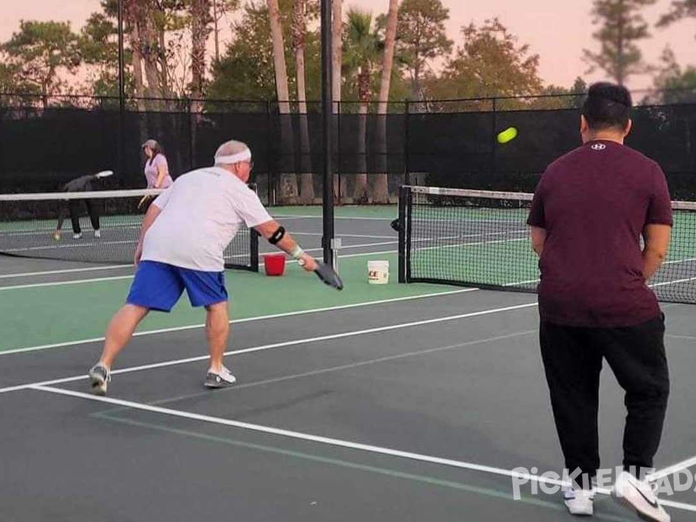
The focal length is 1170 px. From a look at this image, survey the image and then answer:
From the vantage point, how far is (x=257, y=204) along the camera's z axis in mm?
7085

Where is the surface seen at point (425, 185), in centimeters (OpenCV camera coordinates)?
(210, -204, 3160)

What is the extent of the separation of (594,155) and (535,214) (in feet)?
1.08

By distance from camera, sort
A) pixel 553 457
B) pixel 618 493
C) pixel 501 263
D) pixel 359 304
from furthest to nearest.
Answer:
pixel 501 263, pixel 359 304, pixel 553 457, pixel 618 493

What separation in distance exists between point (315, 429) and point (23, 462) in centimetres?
151

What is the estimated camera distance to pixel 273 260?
13.8m

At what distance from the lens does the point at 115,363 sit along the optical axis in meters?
8.21

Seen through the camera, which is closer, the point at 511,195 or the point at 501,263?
the point at 511,195

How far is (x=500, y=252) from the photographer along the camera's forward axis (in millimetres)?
16912

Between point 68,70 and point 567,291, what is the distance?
2648 inches

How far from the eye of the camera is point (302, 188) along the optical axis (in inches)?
1301

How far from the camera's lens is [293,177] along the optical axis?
32.3 meters

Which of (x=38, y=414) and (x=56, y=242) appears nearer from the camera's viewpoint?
(x=38, y=414)

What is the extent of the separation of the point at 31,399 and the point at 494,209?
20860mm

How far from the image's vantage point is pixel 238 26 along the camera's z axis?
52.2 metres

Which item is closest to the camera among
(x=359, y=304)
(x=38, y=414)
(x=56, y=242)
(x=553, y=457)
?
(x=553, y=457)

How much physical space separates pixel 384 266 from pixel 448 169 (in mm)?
17749

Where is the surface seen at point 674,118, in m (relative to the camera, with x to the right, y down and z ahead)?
(7.73, -3.38, 27.68)

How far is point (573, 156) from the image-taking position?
4410 mm

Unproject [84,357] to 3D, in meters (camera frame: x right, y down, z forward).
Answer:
(-1.92, 0.70, 8.52)

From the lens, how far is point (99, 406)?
682cm

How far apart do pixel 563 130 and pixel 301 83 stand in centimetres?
959

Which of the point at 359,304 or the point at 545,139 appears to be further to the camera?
the point at 545,139
